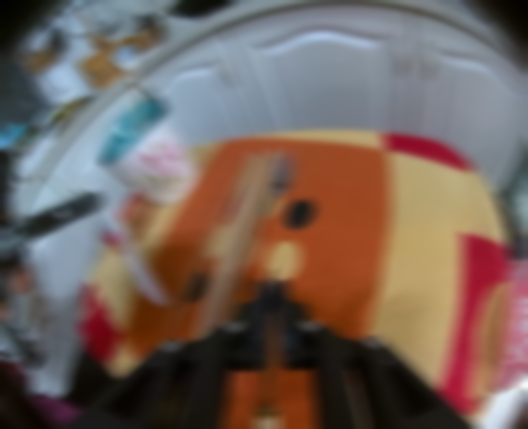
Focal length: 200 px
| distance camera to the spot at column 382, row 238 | 16.0 cm |
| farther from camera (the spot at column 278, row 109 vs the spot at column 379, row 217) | the spot at column 278, row 109 |
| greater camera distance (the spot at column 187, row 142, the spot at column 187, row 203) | the spot at column 187, row 142 |
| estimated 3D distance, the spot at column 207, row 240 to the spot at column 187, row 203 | 8.3 cm |
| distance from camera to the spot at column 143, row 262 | 24.1 cm |
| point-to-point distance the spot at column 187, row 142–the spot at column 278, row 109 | 44.7 cm |
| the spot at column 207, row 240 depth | 22.1 cm |
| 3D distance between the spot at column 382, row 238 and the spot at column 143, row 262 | 28.5 cm |
